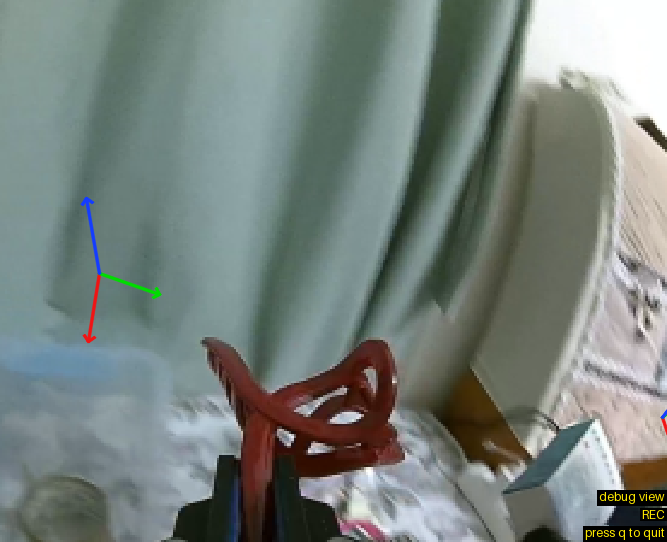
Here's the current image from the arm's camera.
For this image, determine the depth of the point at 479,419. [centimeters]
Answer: About 58.9 centimeters
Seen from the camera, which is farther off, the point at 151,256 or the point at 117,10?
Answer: The point at 151,256
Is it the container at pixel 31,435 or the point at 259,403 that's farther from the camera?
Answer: The container at pixel 31,435
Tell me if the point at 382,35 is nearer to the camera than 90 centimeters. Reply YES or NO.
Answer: YES
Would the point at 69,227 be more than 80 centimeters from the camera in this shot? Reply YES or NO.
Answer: NO
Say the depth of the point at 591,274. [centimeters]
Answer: About 44.7 centimeters
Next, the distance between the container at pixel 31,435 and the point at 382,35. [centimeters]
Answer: About 60.2 centimeters
